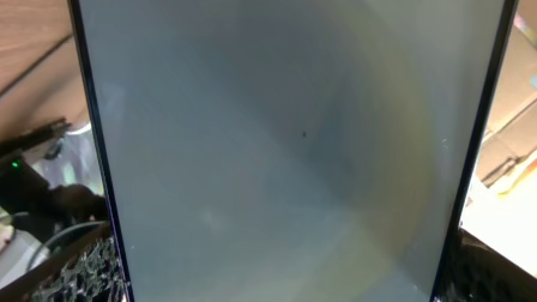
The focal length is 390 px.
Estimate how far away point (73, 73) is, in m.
0.575
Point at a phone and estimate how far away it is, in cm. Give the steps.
Position in the image: (300, 106)
Edges: (90, 105), (489, 105)
Span in pixels = 489 − 90 = 399 px
True span ≈ 7.7 cm
Depth = focal length × true span ÷ span in pixels = 390 × 7.7 ÷ 399 = 7.5 cm
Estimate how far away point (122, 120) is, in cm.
7.6
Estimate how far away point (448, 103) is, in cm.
7.5
